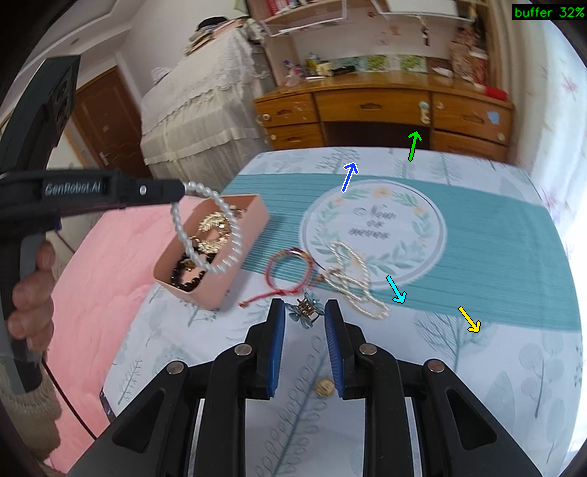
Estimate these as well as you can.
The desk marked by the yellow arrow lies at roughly 0.170 m from the camera.
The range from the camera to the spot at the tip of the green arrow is 0.745 m.
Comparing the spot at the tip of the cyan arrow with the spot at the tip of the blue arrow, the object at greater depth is the spot at the tip of the blue arrow.
